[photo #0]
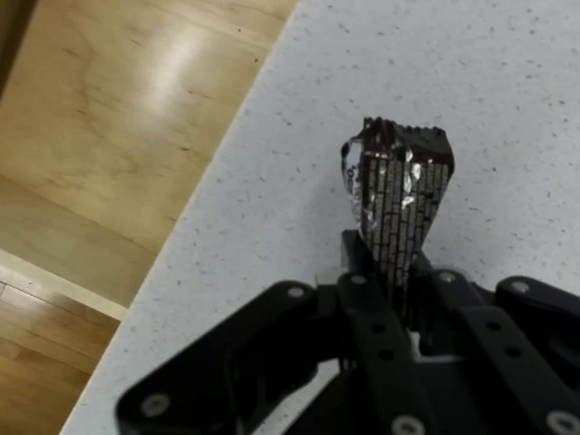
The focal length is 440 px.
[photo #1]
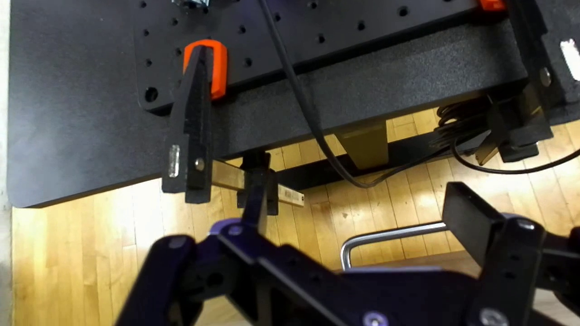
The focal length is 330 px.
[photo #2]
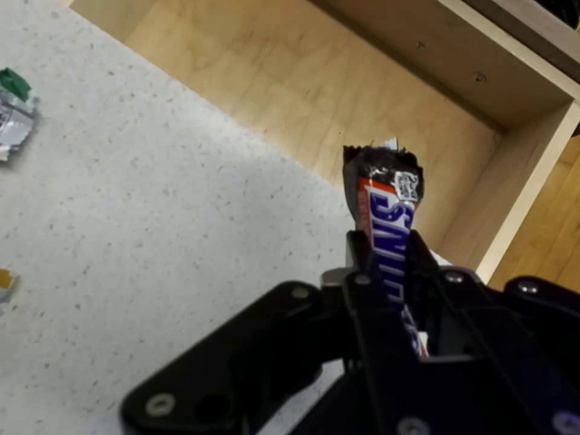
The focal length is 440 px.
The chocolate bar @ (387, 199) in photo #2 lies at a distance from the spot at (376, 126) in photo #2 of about two hundred seventy-eight millimetres.
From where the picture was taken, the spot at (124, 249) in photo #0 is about three hundred ninety-three millimetres away.
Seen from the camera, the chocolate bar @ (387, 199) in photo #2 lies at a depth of one hundred fifty-seven millimetres.
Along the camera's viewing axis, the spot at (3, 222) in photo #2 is two hundred twenty-six millimetres out.
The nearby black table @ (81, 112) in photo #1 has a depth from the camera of two hundred seventy-four millimetres.
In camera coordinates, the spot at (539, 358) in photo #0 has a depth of eighty-nine millimetres.
